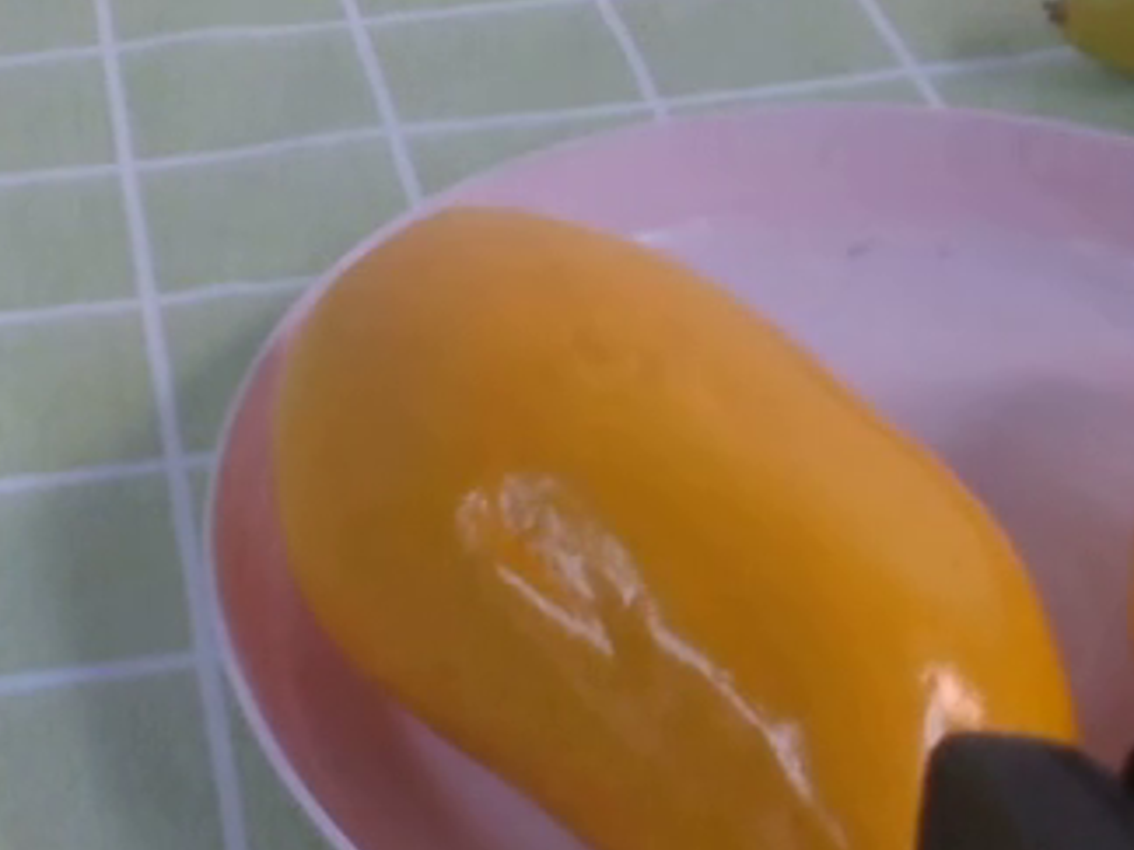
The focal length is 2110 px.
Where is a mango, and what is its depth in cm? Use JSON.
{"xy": [610, 536], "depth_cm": 23.1}
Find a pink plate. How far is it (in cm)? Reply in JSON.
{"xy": [1013, 278], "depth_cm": 33.6}
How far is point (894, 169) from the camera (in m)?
0.344
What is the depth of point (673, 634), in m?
0.224
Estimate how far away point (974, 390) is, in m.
0.318
